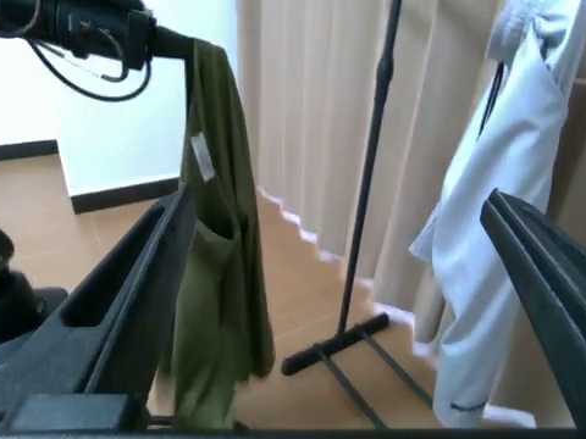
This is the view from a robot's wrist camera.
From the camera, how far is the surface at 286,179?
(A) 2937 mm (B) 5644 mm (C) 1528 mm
C
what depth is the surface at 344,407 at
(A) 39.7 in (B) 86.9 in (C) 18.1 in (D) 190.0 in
A
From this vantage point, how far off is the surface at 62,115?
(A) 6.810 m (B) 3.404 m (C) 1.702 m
C
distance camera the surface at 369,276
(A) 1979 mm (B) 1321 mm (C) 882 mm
B
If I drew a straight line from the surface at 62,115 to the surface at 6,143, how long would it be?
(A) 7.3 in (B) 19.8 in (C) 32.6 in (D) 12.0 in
C
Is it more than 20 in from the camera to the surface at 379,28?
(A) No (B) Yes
B
